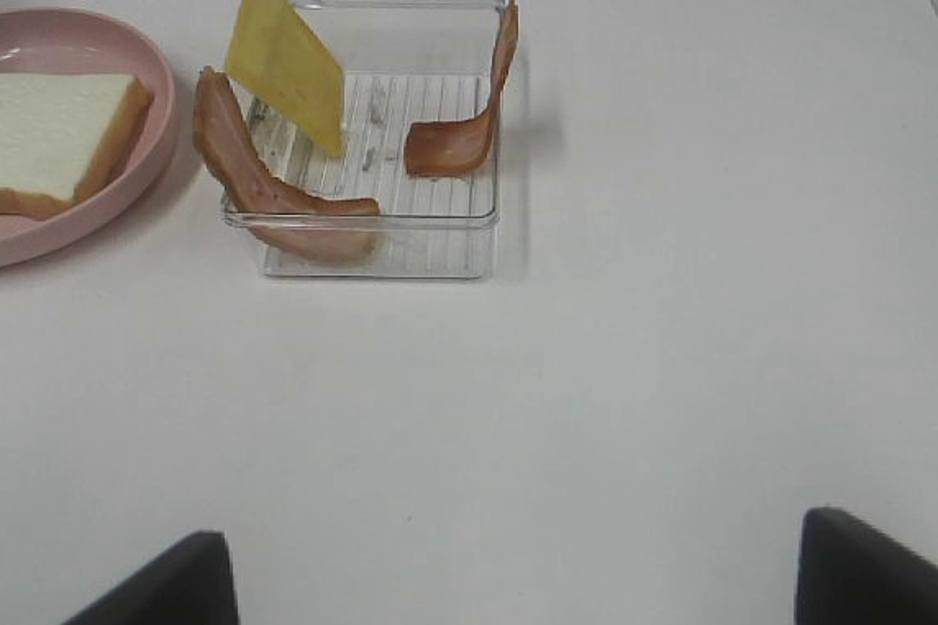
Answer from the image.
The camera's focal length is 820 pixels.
Measured at the fingertips, my distance to the yellow cheese slice is 41 cm.
